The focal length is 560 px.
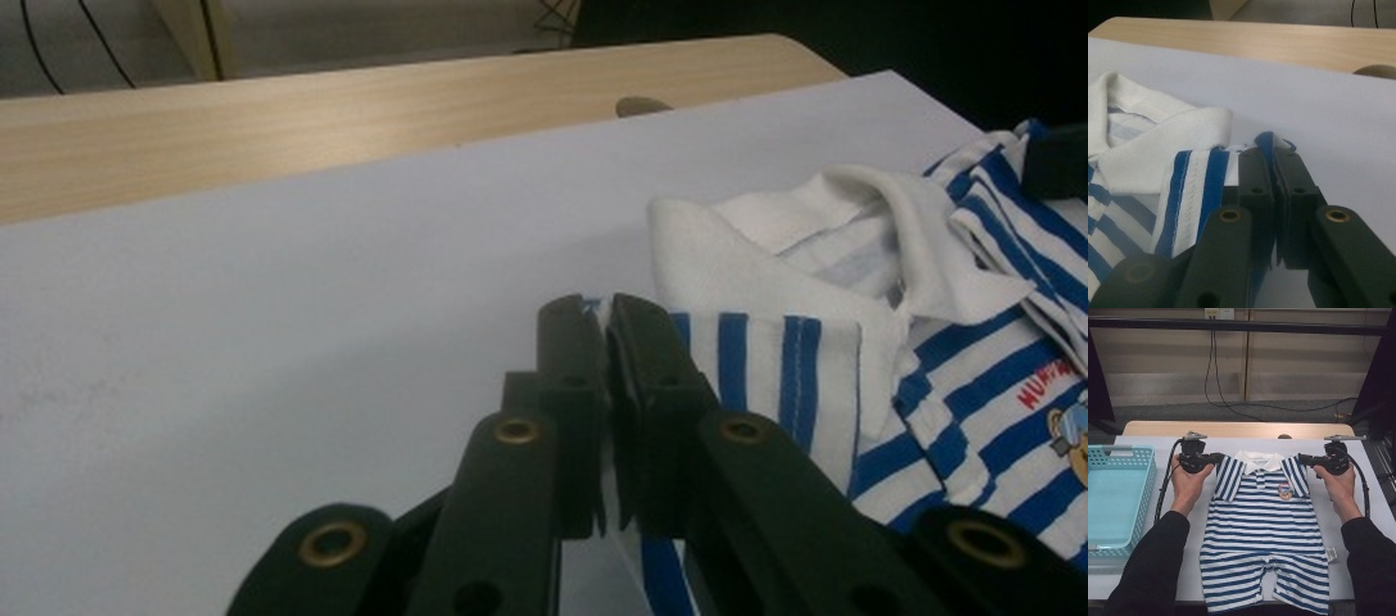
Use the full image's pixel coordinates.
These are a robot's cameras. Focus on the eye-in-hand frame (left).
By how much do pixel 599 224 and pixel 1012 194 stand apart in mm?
155

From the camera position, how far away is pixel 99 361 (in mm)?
152

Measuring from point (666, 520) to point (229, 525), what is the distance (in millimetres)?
112

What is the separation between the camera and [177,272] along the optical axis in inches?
6.91

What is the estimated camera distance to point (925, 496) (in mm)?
155

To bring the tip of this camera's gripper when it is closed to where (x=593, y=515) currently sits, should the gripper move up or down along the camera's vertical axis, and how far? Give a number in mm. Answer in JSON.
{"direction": "down", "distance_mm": 23}

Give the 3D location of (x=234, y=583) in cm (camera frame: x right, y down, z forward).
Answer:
(-7.2, 6.4, 12.8)

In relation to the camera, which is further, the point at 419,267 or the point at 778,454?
the point at 419,267

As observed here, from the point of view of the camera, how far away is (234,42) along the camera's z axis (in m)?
1.342

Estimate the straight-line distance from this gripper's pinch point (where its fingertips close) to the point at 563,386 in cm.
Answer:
3.5

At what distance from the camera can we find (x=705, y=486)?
0.068m

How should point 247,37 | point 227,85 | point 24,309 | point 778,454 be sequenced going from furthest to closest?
point 247,37
point 227,85
point 24,309
point 778,454

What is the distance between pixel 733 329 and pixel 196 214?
0.591 ft

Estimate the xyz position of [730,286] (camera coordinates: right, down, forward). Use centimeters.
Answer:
(4.9, -0.6, 14.9)

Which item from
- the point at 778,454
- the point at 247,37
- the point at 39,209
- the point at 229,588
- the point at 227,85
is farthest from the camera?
the point at 247,37

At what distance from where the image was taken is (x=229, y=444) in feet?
0.483

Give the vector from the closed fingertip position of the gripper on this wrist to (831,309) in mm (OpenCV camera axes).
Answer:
(68, -7, 36)

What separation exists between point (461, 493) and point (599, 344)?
42 millimetres

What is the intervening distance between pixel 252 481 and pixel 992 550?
15.0cm

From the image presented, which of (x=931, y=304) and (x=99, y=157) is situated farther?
(x=99, y=157)

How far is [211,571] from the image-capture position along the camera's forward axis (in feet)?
0.421

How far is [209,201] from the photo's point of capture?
0.645 ft

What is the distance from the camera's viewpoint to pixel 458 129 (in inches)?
11.67

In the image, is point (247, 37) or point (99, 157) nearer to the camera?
point (99, 157)

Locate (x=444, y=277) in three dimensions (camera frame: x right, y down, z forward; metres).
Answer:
(-0.036, -0.011, 0.201)

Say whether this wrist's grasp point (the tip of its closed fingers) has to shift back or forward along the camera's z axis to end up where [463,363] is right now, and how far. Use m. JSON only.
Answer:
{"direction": "forward", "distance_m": 0.067}

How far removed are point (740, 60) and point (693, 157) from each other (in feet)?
0.672
